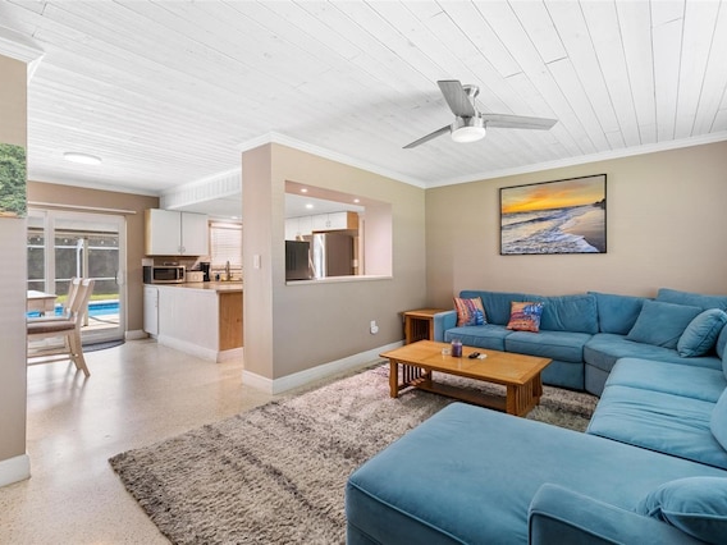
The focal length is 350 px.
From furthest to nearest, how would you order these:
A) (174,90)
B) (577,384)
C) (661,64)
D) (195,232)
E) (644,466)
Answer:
(195,232) → (577,384) → (174,90) → (661,64) → (644,466)

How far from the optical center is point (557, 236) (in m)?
4.11

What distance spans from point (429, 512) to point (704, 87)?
324 cm

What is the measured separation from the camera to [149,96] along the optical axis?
266 centimetres

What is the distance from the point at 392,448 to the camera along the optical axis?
4.69ft

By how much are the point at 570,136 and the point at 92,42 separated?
372 cm

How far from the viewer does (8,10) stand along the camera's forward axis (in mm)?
1820

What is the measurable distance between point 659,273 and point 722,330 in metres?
1.16

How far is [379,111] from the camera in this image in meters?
2.83

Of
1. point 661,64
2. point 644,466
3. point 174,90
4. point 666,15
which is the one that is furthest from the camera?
point 174,90

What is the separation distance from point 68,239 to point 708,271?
7.98 metres

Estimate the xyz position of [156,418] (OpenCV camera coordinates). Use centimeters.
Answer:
(-162, 116, 288)

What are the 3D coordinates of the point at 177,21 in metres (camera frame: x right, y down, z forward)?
(-0.93, -1.26, 1.83)

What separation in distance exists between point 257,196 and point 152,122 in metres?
1.02

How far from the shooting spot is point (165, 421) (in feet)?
9.29

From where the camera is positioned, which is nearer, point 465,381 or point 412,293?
point 465,381

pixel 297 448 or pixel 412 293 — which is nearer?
pixel 297 448

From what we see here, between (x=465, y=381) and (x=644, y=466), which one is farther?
(x=465, y=381)

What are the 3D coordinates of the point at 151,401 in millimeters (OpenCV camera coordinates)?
(-1875, 1145, 3252)

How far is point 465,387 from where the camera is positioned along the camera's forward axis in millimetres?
3335

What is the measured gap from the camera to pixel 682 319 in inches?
114

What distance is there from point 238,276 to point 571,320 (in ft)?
19.1

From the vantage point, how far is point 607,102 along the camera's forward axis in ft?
8.62
